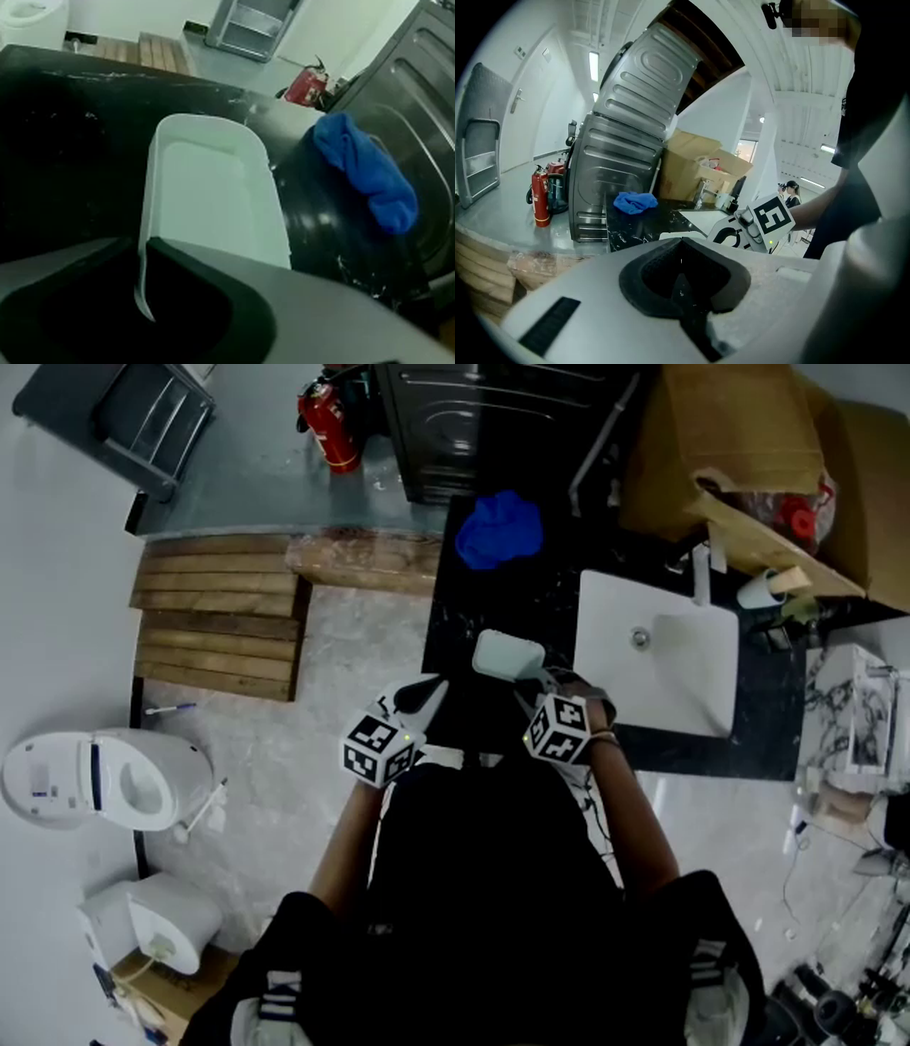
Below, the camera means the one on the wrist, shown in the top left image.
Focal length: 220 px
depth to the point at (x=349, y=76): 267 cm
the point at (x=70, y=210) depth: 10 cm
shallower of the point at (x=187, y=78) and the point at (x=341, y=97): The point at (x=187, y=78)
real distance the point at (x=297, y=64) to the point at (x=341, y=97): 196 cm
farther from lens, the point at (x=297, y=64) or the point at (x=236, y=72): The point at (x=297, y=64)
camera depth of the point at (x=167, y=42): 153 cm
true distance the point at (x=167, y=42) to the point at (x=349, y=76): 236 cm
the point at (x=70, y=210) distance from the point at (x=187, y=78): 17 cm
